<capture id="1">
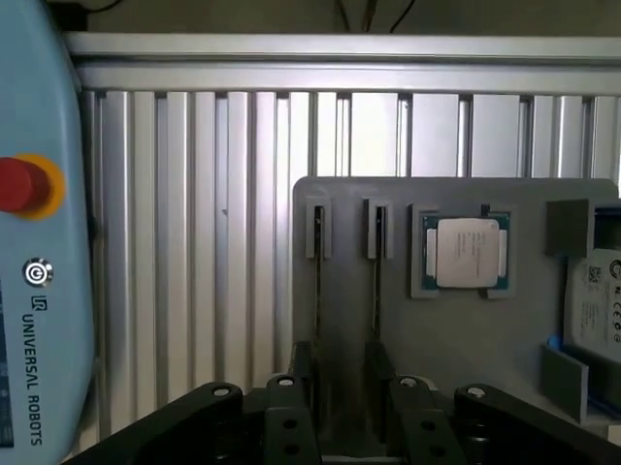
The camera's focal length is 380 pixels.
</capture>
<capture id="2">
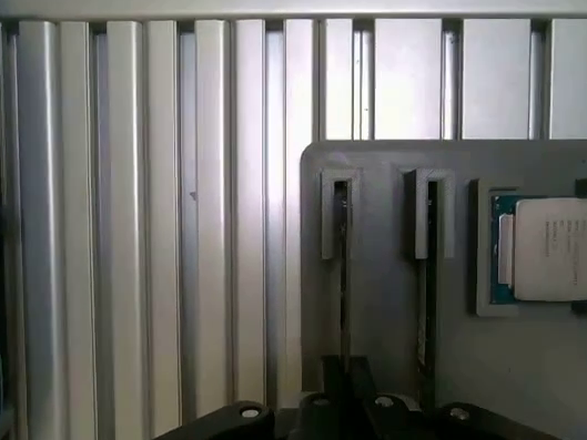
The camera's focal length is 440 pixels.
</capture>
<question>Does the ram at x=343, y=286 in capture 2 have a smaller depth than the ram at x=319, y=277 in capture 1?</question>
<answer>Yes.</answer>
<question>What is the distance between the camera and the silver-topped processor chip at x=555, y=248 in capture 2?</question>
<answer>About 17.0 centimeters.</answer>
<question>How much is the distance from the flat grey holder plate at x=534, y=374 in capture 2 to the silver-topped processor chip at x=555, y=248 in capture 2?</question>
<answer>About 5.7 centimeters.</answer>
